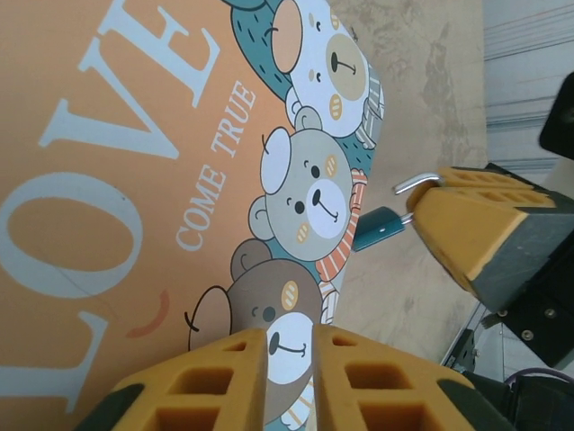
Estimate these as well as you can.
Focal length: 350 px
**Which one is closer to the lens, the spot at pixel (294, 319) or the spot at pixel (70, 23), in this image?**
the spot at pixel (70, 23)

**depth of the spot at pixel (80, 23)**
6.2 cm

**Give the depth of the spot at pixel (262, 398) relative to the camera.**
7.9 cm

**I'd like the distance from the camera to the spot at pixel (260, 416).**
7.7 cm

**What's the camera depth reading for the spot at pixel (171, 73)?**
7.6 cm

**I'd like the distance from the camera to the spot at pixel (384, 304).**
31.6 cm

